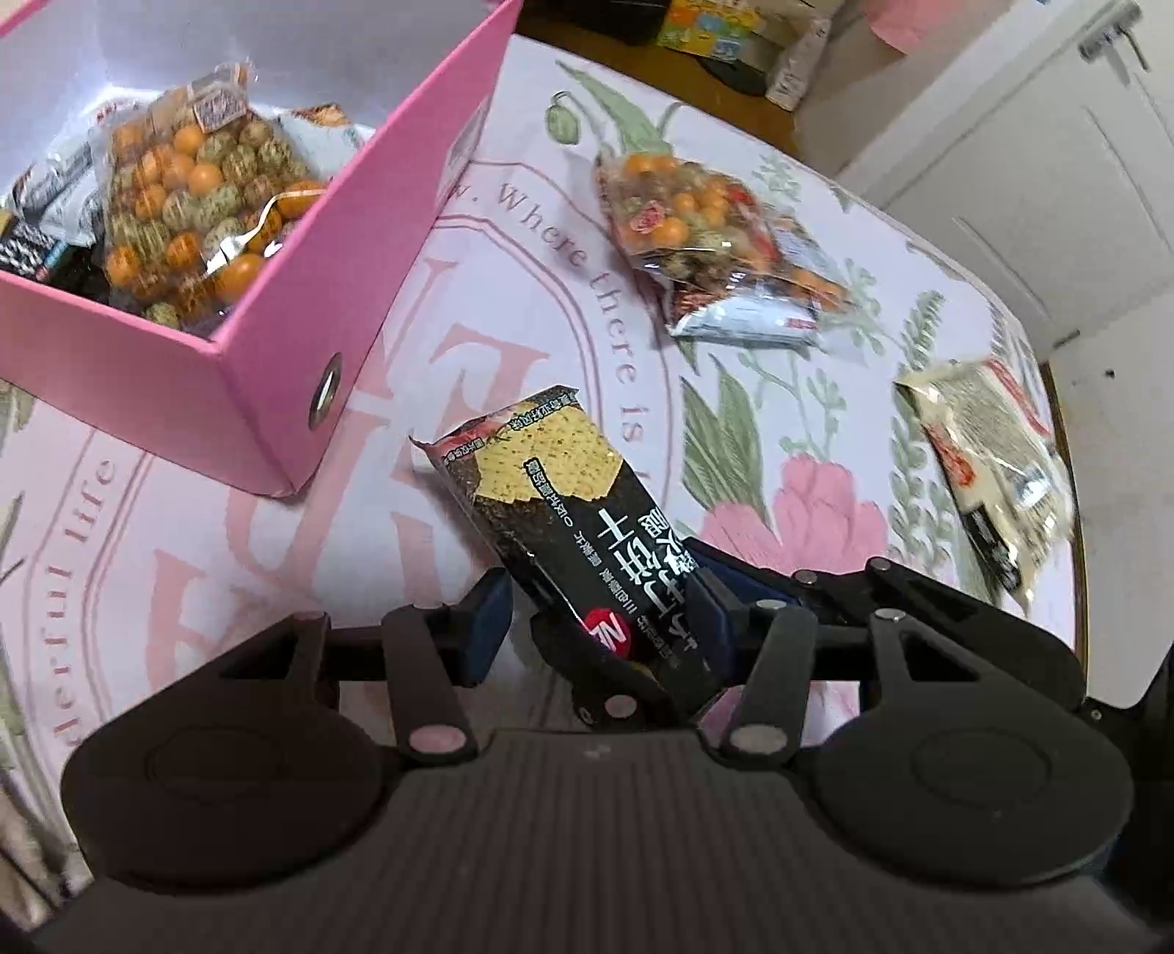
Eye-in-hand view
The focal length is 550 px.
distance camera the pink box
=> About 3.9 in
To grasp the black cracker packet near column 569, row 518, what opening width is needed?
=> About 1.8 in
